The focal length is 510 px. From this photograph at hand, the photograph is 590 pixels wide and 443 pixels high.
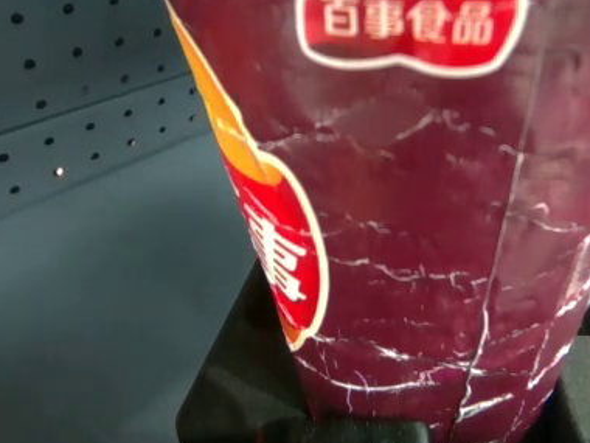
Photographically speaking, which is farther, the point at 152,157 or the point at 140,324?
the point at 152,157

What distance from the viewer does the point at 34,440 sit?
248 millimetres

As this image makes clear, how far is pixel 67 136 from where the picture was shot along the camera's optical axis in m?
0.33

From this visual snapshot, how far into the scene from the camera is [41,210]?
34.0 cm

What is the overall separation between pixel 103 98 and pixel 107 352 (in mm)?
150

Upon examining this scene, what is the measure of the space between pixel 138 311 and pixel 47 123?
119 mm

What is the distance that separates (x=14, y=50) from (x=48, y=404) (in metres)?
0.17

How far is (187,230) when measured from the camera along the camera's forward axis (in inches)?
13.66

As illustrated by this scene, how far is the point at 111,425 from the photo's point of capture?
0.26m

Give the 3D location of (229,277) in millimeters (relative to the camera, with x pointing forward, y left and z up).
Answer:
(326, 39, -34)

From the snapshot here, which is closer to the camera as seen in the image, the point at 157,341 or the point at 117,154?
the point at 157,341

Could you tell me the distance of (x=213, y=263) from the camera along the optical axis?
0.33 meters

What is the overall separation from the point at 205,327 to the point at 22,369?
0.286 ft

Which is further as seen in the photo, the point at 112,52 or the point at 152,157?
the point at 152,157

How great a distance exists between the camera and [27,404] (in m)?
0.26

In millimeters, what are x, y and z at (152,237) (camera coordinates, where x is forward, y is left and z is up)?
(340, 88, -9)

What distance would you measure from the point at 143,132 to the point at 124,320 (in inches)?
5.26

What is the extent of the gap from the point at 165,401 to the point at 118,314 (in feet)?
0.19

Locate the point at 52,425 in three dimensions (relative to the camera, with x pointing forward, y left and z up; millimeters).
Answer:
(254, 109, -93)

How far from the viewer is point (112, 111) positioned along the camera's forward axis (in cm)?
33.6

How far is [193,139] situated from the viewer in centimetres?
40.7
